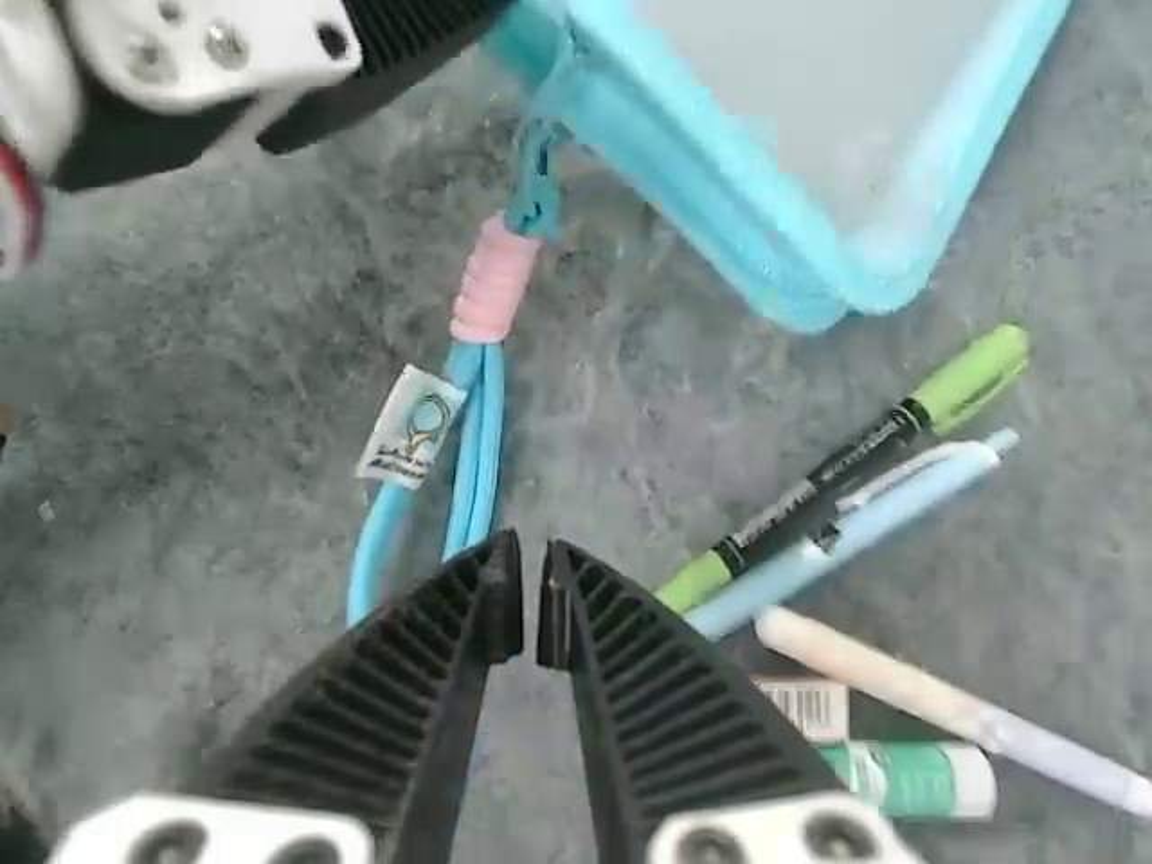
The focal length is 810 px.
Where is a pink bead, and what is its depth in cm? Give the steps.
Location: (494, 278)
Opposite edges: (474, 342), (510, 232)
Apparent span = √((510 - 474)² + (342 - 232)²) = 116 px
True span ≈ 3.1 cm
Depth = focal length · true span / apparent span = 810 · 3.1 / 116 = 21.6 cm
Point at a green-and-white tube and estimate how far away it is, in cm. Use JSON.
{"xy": [902, 774], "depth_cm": 22.8}
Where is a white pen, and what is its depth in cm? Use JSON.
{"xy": [935, 701], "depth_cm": 23.8}
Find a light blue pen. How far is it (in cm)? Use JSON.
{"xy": [854, 522], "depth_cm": 23.7}
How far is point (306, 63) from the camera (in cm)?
11.6
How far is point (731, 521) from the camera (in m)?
0.239
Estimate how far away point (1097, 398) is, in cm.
25.8
